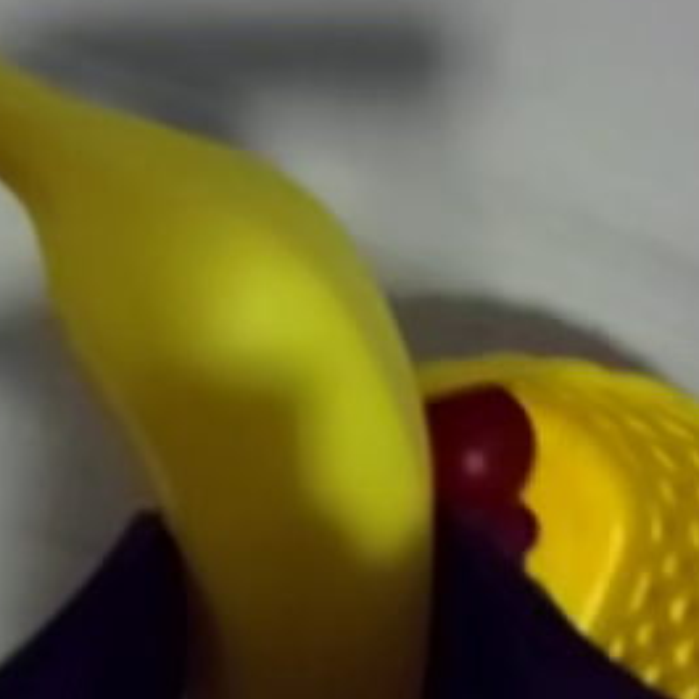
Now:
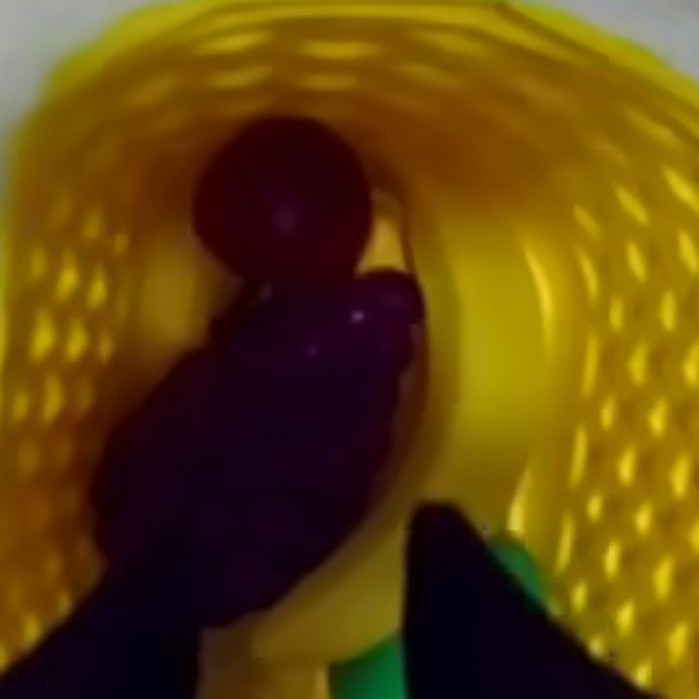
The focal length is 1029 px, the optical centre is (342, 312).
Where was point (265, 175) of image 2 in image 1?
[454, 437]
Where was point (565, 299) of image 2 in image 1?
[631, 541]
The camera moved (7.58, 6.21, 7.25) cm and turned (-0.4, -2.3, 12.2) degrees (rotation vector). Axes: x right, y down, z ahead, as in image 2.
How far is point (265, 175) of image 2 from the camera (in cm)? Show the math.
Same point in image 1: (454, 437)
Lens distortion: small
With the camera's turn undone = (454, 437) rotated by (0.4, 2.3, -12.2) degrees = (519, 399)
Parallax in x = 519 - 265 = 254 px
Pixels from centre = 519 - 342 = 177 px
Depth = (focal length * move right - pixels from centre * move ahead) / parallax = (1029 * 7.58 - 177 * 7.25) / 254 = (7799.82 - 1283.25) / 254 = 6516.57 / 254 = 25.7 cm
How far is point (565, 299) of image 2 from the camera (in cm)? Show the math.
Same point in image 1: (631, 541)
Lens distortion: too large to triangulate
Depth ≈ 29.9 cm
